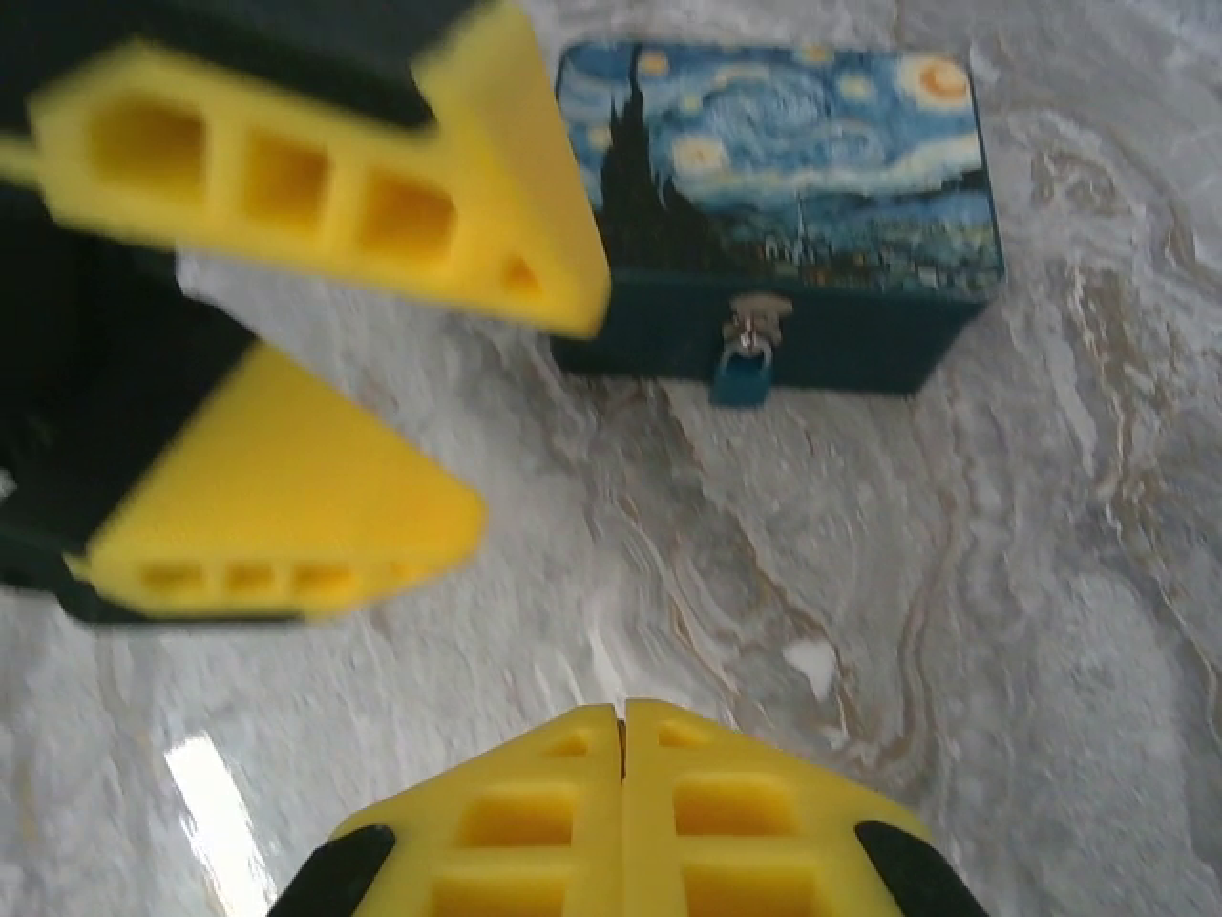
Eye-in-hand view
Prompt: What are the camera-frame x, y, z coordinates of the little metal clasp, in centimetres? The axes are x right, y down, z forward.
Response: (5.4, -5.0, 28.9)

